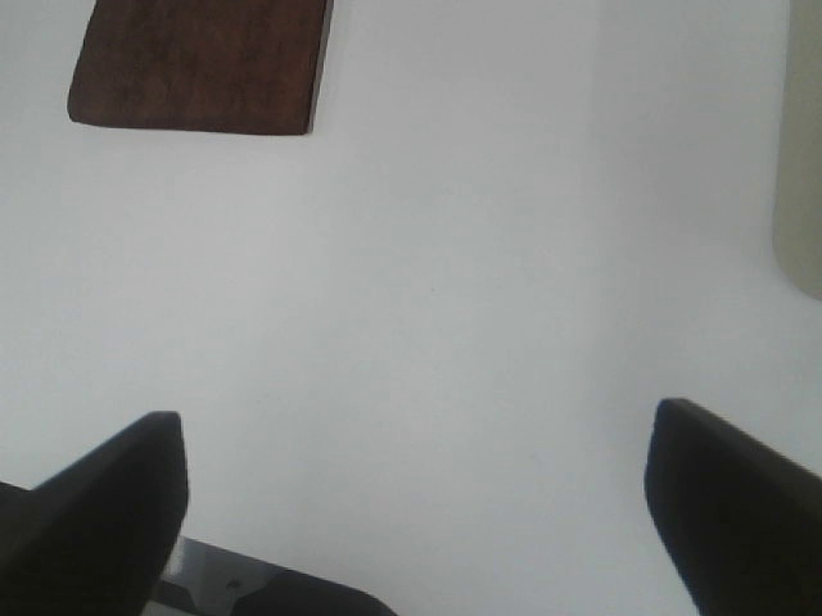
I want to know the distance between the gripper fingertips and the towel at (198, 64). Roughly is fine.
Approx. 35 cm.
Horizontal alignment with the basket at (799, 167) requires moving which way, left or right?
Right.
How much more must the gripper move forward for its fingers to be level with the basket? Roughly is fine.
Approx. 20 cm.
